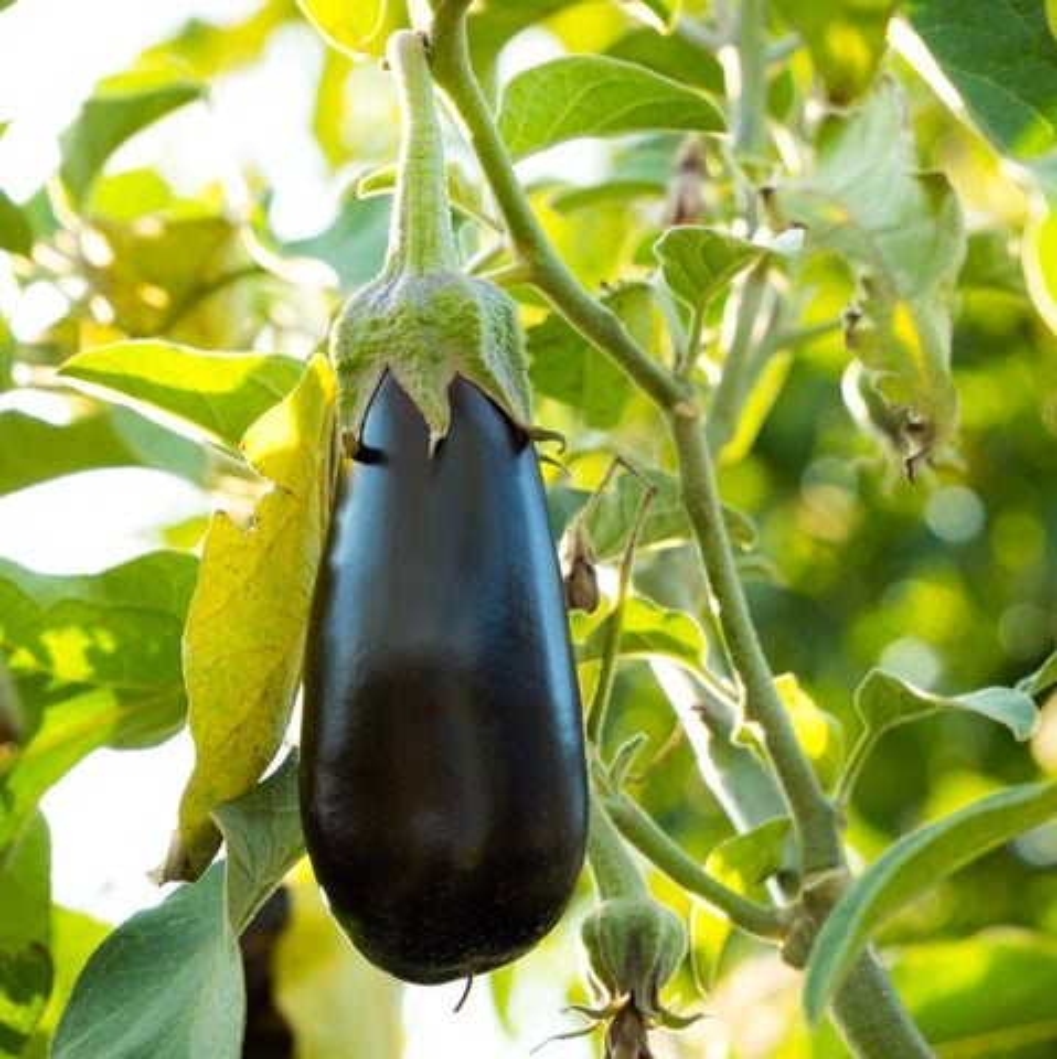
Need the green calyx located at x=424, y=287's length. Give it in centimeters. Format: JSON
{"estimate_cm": 12.4}

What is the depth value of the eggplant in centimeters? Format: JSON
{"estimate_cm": 88.0}

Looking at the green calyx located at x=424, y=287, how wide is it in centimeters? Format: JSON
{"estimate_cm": 4.8}

